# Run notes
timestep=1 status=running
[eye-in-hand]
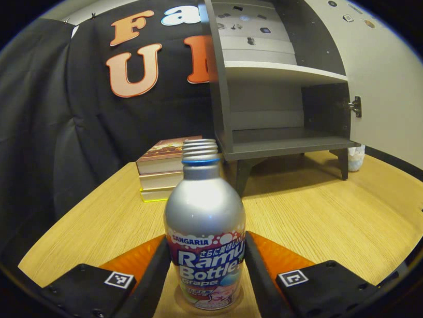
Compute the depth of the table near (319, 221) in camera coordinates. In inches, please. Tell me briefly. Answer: The table near (319, 221) is at a depth of 10.1 in.
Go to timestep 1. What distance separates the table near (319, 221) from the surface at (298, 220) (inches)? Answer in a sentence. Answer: The table near (319, 221) and the surface at (298, 220) are 1.8 in apart.
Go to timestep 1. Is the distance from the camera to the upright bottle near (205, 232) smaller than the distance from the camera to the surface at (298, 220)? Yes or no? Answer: Yes
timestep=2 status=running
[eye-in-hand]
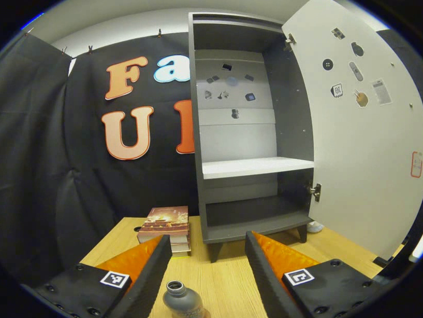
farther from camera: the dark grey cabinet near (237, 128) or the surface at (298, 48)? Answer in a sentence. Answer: Ranking the dark grey cabinet near (237, 128) and the surface at (298, 48) by depth, the farther comes out as the dark grey cabinet near (237, 128).
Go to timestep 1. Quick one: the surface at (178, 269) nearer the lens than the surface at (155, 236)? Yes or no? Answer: Yes
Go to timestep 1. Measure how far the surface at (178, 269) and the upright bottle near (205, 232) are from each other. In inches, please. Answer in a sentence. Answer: The distance from the surface at (178, 269) to the upright bottle near (205, 232) is 2.3 in.
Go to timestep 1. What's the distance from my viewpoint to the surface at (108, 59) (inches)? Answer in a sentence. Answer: The surface at (108, 59) lies at roughly 24.9 in from the camera.
